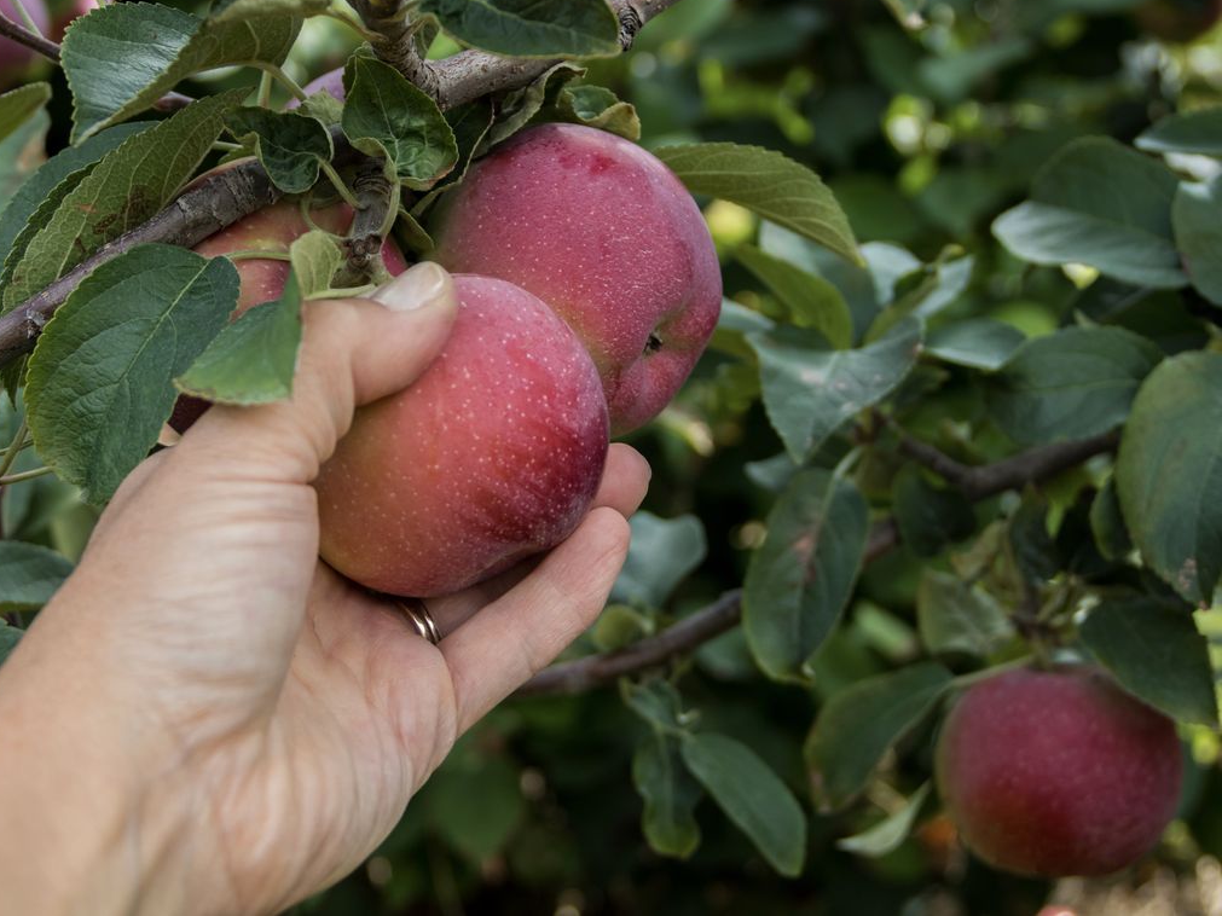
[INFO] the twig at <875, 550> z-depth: 0.73 meters
